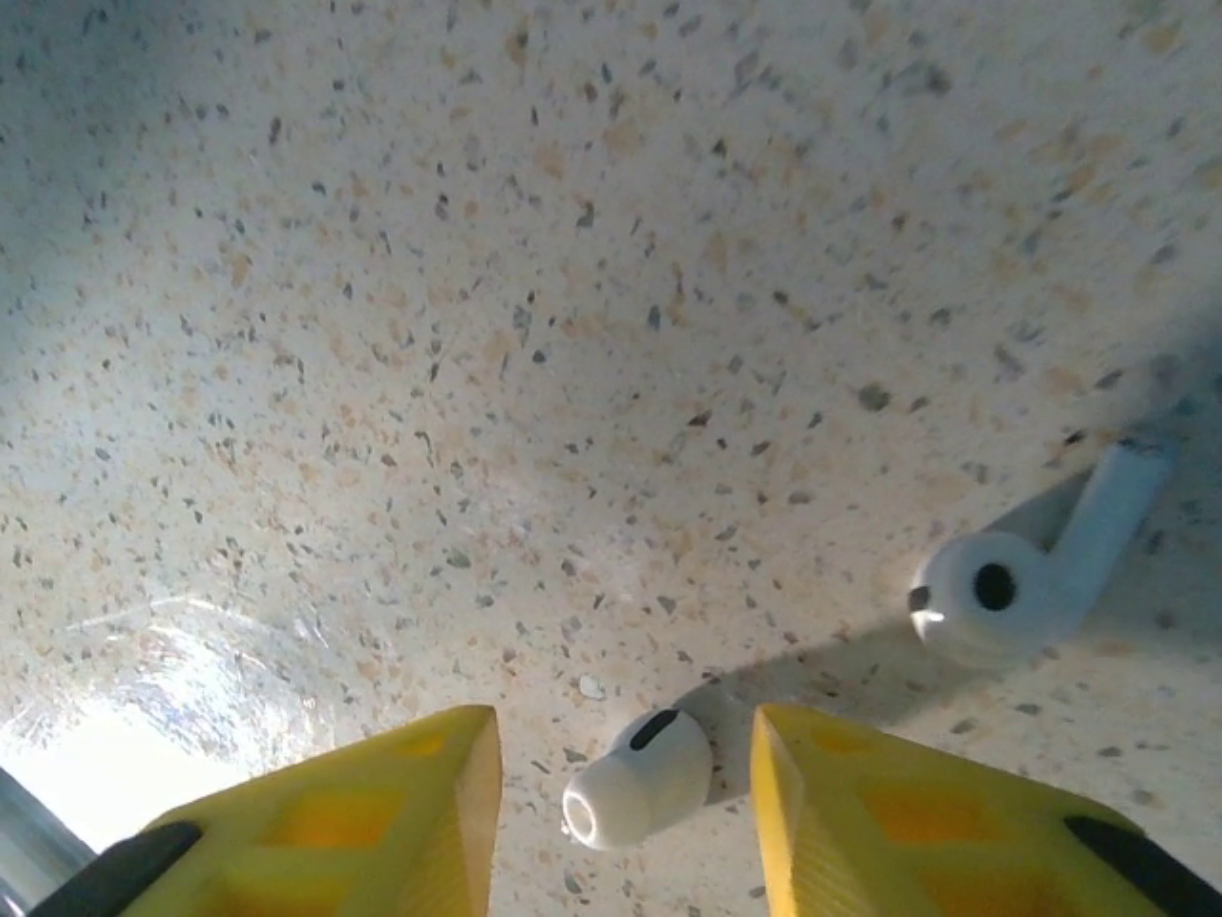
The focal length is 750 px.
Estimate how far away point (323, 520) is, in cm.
13.6
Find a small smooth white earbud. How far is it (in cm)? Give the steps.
Pixel: (995, 600)
Edge pixels: (923, 639), (1150, 505)
Size in pixels = sqrt((1150 - 923)**2 + (639 - 505)**2) = 264 px
True size ~ 2.9 cm
Distance from the camera = focal length * true size / size in pixels = 750 * 2.9 / 264 = 8.2 cm
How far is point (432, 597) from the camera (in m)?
0.129
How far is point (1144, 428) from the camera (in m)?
0.083
